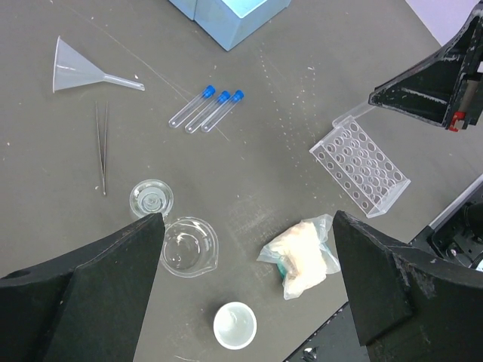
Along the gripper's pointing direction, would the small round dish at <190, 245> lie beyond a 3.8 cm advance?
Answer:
yes
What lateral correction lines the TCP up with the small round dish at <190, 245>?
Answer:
67 mm left
